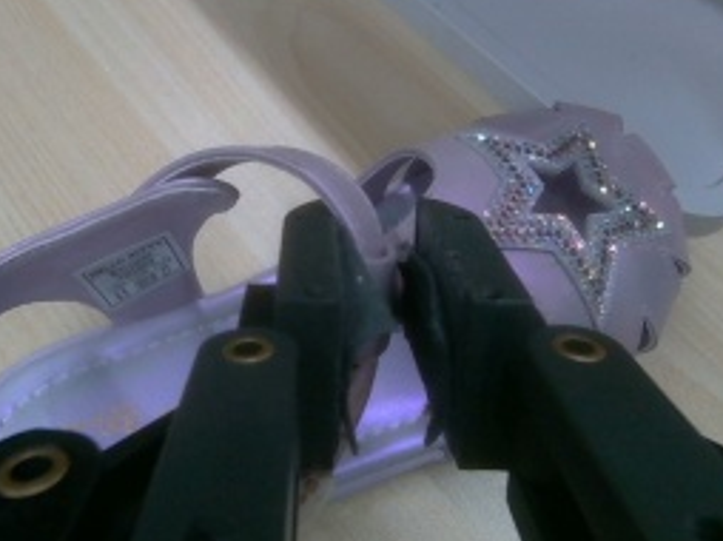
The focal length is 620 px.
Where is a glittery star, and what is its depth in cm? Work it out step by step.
Location: (604, 217)
Edges: (474, 134), (615, 244)
Span in the image = √((615 − 474)² + (244 − 134)²) = 179 px
Physical span ≈ 3.4 cm
Depth = focal length × physical span ÷ span in the image = 620 × 3.4 ÷ 179 = 11.8 cm
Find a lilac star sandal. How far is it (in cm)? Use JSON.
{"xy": [565, 183], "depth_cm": 11.7}
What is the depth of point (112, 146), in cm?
18.3
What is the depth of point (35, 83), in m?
0.192
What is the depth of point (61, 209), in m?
0.172
